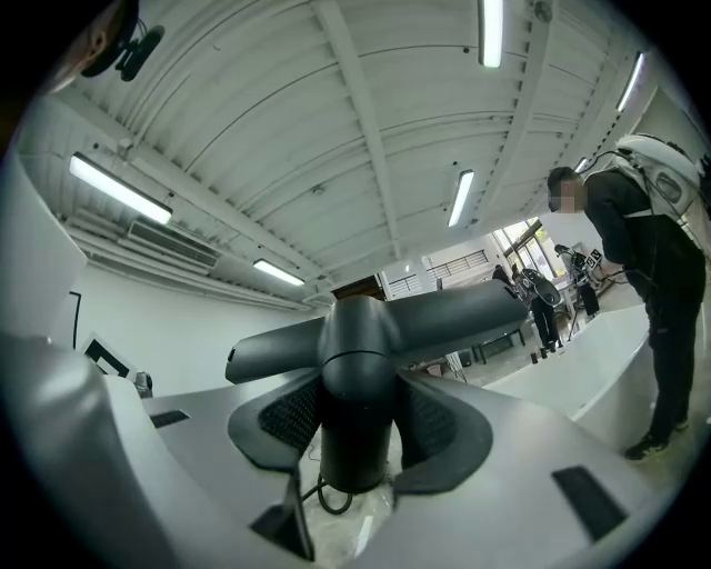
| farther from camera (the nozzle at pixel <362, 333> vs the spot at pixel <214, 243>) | The spot at pixel <214, 243> |
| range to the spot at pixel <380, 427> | 0.1 m |
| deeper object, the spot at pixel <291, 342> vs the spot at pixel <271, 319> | The spot at pixel <271, 319> |
